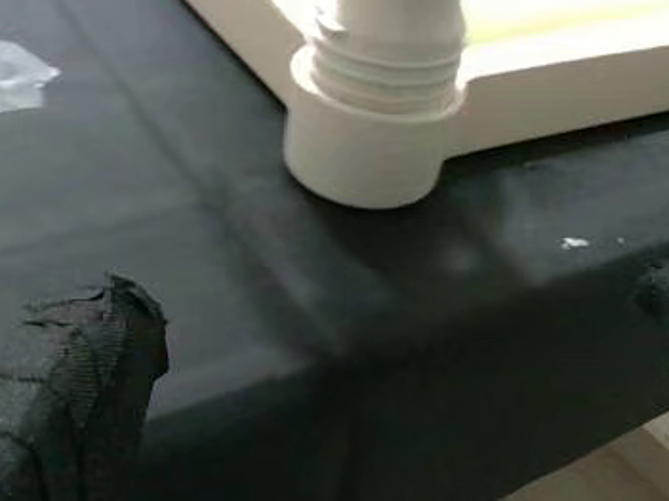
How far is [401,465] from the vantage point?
22.7 cm

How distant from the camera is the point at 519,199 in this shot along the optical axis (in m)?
0.268

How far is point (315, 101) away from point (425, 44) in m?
0.037

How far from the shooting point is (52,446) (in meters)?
0.070

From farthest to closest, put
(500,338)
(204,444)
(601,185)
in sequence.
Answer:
(601,185)
(500,338)
(204,444)

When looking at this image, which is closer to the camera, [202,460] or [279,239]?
[202,460]

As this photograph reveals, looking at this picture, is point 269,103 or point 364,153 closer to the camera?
point 364,153

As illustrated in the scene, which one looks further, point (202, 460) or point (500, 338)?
point (500, 338)

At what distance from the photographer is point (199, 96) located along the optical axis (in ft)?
0.974

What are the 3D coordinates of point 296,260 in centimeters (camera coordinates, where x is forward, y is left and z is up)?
(22.9, 1.1, -0.3)

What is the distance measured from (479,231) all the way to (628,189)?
7.2 centimetres

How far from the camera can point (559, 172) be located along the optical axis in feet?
0.937

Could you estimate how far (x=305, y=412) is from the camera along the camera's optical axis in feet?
0.633

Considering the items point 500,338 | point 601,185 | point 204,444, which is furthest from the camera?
point 601,185

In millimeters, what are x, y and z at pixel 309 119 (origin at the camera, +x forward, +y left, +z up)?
(234, 8, 40)

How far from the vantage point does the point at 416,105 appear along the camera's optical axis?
229 millimetres

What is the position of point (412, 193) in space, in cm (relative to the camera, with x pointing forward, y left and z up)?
(25.1, -2.5, 1.9)

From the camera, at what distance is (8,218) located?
0.227 meters

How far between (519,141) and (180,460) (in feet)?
0.607

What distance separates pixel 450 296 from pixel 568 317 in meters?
0.041

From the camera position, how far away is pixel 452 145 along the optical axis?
0.275 m

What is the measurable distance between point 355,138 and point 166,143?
0.245 feet

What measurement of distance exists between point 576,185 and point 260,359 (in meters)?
0.145
